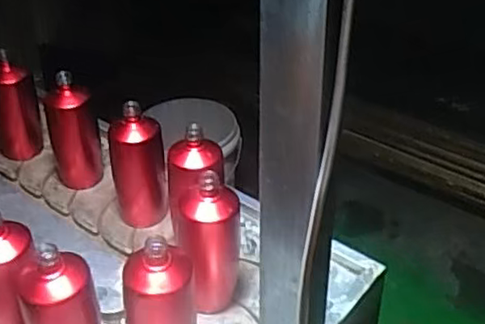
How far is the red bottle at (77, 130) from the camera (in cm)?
110.3
